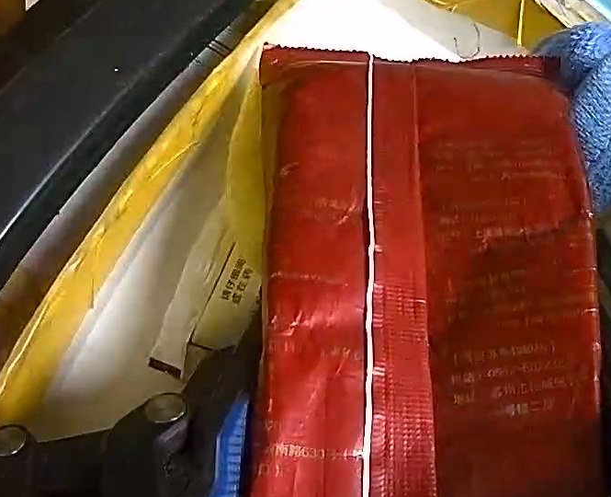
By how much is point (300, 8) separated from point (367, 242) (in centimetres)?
12.0

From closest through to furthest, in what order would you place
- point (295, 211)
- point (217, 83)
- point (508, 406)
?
point (508, 406) < point (295, 211) < point (217, 83)

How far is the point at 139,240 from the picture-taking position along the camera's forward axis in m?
0.145

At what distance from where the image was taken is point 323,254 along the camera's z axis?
0.344 ft

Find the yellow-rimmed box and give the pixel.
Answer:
[118, 247]

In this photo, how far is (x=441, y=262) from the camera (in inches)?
4.06

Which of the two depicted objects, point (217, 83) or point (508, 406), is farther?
point (217, 83)

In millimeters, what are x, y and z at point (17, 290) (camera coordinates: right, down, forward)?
(-75, 13, 133)

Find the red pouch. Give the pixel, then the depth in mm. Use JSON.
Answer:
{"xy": [430, 302], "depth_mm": 100}

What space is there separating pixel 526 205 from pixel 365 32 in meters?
0.127

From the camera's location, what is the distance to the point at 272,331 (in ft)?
0.325

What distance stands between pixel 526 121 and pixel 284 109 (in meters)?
0.055

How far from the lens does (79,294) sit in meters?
0.111

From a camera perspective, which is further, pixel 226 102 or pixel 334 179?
pixel 226 102

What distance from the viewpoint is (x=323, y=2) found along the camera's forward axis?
19.9 cm

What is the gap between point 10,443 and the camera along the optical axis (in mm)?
81

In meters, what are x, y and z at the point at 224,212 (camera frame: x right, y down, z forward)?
(-0.022, -0.010, 0.156)

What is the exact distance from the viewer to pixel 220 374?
0.100m

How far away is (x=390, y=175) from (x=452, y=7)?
12.5 cm
